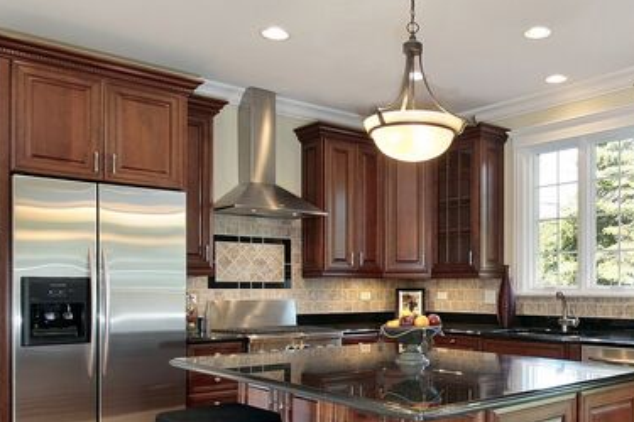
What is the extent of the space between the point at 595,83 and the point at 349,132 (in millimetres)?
1941

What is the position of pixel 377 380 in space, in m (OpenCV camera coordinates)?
(0.21, 0.57, 2.21)

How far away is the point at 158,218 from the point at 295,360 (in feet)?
5.56

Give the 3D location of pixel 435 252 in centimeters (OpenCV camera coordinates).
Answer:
(100, 35, 557)

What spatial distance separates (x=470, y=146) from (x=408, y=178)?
599 mm

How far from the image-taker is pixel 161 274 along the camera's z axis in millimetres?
4161

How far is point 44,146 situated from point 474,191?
118 inches

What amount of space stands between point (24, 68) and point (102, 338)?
148cm

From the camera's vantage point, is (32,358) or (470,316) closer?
(32,358)

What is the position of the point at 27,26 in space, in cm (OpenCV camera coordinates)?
(-155, -98, 417)

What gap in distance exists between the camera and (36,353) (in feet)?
12.3

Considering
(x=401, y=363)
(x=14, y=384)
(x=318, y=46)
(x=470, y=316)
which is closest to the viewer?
(x=401, y=363)

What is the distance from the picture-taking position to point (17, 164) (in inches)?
151

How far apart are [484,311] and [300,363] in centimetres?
318

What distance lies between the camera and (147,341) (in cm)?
408

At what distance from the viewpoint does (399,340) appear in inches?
107

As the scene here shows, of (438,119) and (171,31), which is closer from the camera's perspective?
(438,119)

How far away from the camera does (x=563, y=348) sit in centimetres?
405

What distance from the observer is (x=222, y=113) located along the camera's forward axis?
17.5 ft

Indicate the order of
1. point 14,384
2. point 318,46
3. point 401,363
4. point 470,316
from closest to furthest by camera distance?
1. point 401,363
2. point 14,384
3. point 318,46
4. point 470,316

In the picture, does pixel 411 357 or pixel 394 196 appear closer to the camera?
pixel 411 357

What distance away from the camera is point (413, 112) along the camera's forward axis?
2.74 metres

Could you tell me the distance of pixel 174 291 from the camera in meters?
4.20
